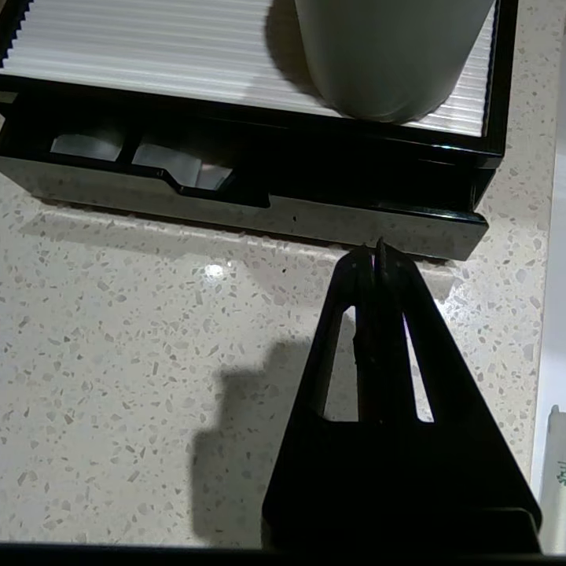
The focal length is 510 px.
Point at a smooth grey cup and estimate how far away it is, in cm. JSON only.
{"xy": [384, 45], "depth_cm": 15.1}
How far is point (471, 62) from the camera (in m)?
0.199
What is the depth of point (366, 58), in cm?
15.7
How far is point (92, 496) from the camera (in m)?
0.223
